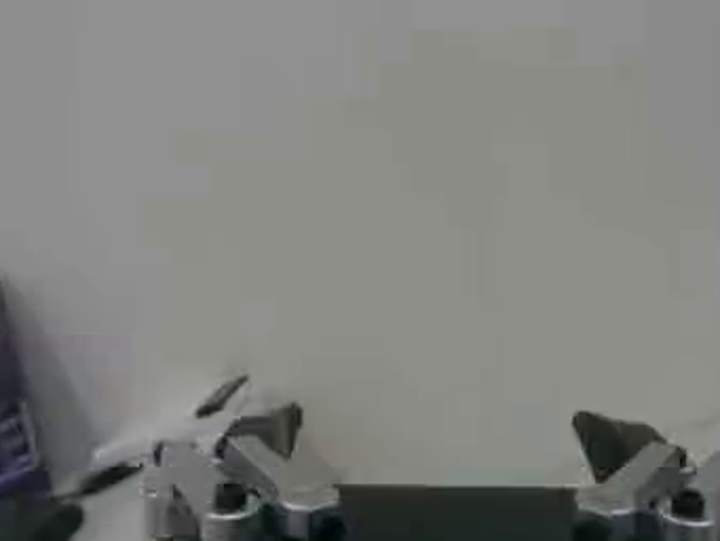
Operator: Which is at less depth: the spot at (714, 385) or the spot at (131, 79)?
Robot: The spot at (714, 385) is nearer.
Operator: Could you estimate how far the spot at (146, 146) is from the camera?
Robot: About 79.5 centimeters from the camera.
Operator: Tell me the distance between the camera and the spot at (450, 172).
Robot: 70.9 centimeters.
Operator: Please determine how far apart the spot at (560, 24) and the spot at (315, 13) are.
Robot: Straight line: 24.9 centimeters.
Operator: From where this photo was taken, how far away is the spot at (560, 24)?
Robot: 65.5 centimeters.
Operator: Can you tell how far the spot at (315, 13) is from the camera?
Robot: 71.9 centimeters from the camera.
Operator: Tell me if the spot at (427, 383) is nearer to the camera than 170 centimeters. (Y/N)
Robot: Y
